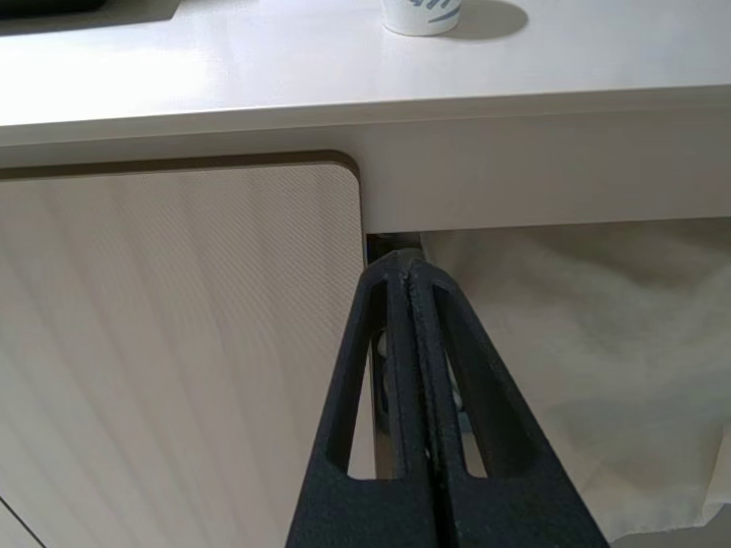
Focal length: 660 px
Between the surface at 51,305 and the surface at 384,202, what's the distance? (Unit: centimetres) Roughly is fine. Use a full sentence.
The distance from the surface at 51,305 to the surface at 384,202 is 26 cm.
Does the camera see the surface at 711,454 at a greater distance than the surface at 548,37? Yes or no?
yes
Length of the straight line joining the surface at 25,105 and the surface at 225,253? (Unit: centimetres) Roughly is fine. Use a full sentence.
The vector from the surface at 25,105 to the surface at 225,253 has a length of 15 cm.
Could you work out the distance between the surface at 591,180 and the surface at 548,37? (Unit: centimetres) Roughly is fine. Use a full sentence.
A straight line from the surface at 591,180 to the surface at 548,37 would be 10 cm long.
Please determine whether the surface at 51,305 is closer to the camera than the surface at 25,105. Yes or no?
no
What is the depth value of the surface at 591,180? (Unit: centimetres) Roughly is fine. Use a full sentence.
The surface at 591,180 appears at a camera distance of 44 cm.
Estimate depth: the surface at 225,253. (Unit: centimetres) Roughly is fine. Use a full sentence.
From the lens, the surface at 225,253 is about 46 cm away.
